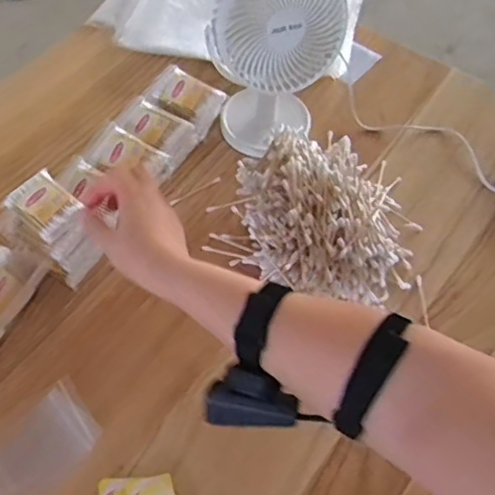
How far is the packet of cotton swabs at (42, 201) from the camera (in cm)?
59.0
